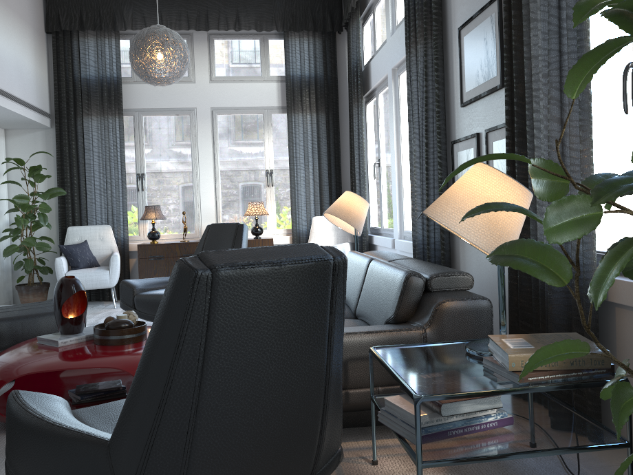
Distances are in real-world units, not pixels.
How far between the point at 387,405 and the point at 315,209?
16.9ft

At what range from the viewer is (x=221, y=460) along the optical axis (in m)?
1.26

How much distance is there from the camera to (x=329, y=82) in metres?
6.89

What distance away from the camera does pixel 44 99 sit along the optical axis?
6.41m

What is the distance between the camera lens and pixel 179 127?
6.82 meters

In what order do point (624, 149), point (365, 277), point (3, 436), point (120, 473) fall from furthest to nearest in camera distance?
point (365, 277), point (3, 436), point (624, 149), point (120, 473)

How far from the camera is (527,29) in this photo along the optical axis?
2.52m

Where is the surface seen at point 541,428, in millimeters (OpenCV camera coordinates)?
(644, 546, 1742)

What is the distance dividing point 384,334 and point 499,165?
130 centimetres

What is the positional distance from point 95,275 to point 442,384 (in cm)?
501

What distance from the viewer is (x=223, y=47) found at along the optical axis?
6838 mm

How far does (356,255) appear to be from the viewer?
3.61 metres

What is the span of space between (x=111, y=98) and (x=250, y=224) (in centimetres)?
202

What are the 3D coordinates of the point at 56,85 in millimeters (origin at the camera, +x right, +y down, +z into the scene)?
(-2771, -1623, 6518)

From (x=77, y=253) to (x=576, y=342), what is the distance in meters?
5.76

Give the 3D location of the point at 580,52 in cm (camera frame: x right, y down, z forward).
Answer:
(93, -65, 212)

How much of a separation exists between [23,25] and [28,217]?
1830mm

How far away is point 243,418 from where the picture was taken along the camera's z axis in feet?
4.11

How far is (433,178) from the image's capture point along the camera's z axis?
393cm

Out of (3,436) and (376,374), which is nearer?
(376,374)

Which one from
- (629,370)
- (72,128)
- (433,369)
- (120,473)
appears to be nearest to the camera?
(629,370)

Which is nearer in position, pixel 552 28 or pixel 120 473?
pixel 120 473

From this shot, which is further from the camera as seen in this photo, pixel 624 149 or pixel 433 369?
pixel 624 149
